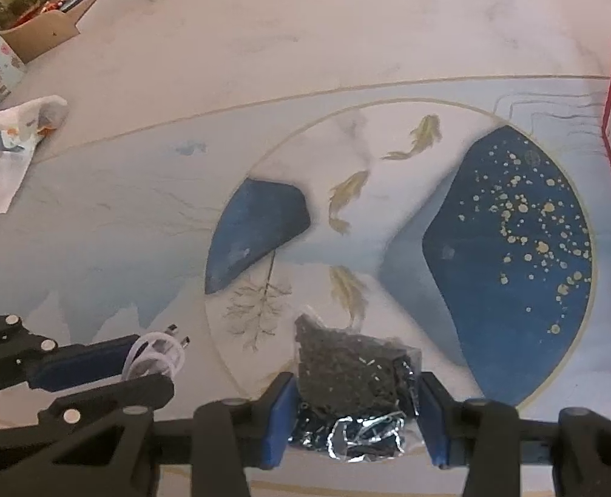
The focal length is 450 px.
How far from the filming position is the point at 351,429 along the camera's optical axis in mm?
127

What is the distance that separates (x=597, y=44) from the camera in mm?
297

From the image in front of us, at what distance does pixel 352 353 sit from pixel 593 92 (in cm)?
28.3

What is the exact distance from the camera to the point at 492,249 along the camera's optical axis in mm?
242

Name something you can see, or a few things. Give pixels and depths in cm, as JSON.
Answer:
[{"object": "table", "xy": [307, 14], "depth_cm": 42.8}]

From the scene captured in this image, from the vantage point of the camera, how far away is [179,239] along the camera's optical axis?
0.321 metres

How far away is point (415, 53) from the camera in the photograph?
1.134 ft

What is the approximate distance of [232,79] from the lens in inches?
15.86

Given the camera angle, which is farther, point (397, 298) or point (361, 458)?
point (397, 298)

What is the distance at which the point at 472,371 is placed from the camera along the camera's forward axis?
0.696ft

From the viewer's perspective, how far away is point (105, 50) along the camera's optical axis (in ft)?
1.829

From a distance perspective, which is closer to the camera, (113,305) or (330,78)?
(113,305)

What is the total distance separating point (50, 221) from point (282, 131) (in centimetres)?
24.6

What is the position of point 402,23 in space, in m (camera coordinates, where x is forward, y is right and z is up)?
(0.373, 0.084, 0.208)

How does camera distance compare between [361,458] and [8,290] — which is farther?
[8,290]

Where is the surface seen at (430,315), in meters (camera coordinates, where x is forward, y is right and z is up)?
(0.235, 0.067, -0.036)

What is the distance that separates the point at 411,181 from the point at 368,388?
0.587 ft

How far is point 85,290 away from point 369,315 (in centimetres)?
22.8
